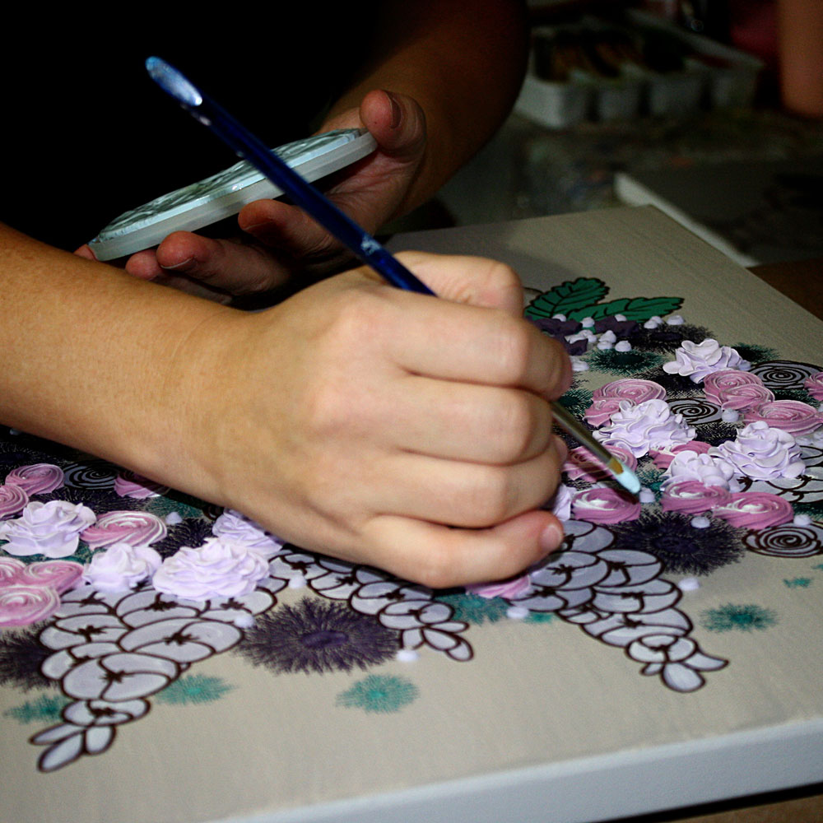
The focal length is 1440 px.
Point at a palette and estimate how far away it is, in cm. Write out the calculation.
Location: (227, 192)
Opposite edges: (91, 249), (370, 136)
Apparent size = sqrt((370 - 91)^2 + (249 - 136)^2) = 301 px
Real size ≈ 9.3 cm
Depth = focal length * real size / apparent size = 1440 * 9.3 / 301 = 44.5 cm
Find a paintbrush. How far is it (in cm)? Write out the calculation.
Location: (335, 221)
Opposite edges: (146, 61), (639, 489)
Apparent size = sqrt((639 - 146)^2 + (489 - 61)^2) = 653 px
Real size ≈ 15.8 cm
Depth = focal length * real size / apparent size = 1440 * 15.8 / 653 = 34.8 cm
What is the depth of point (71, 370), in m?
0.388
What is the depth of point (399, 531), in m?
0.351
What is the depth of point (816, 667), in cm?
33.8
